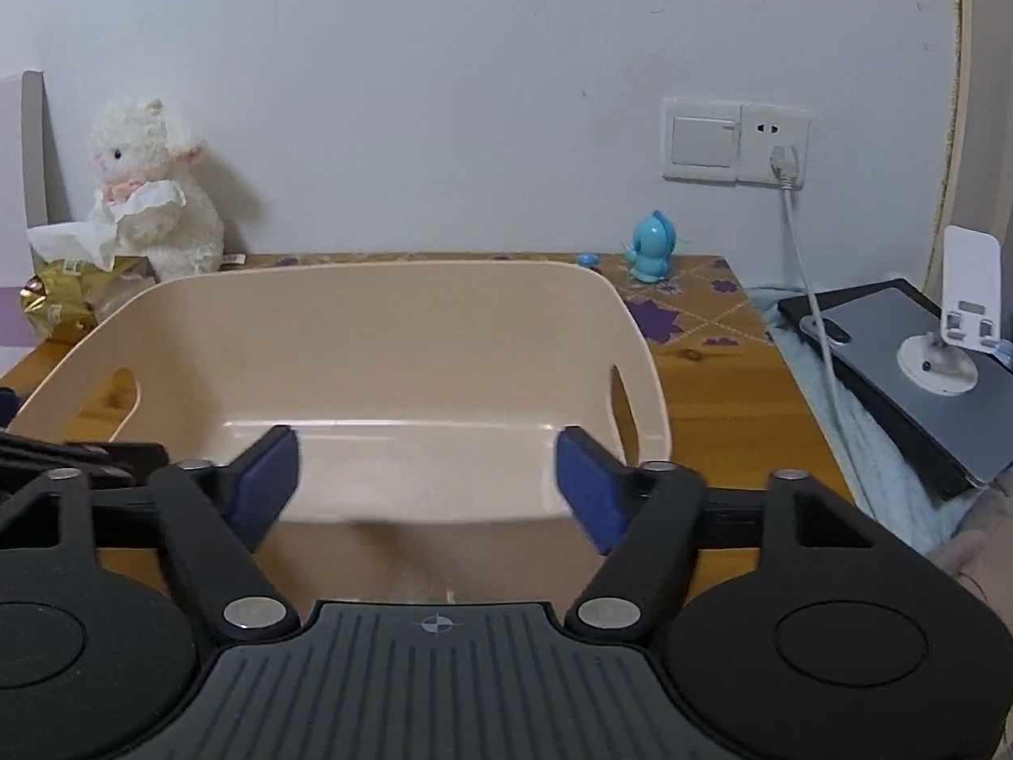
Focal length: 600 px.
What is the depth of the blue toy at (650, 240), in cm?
60.8
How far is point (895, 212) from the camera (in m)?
0.58
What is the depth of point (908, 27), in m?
0.48
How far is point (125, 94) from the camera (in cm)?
66.7
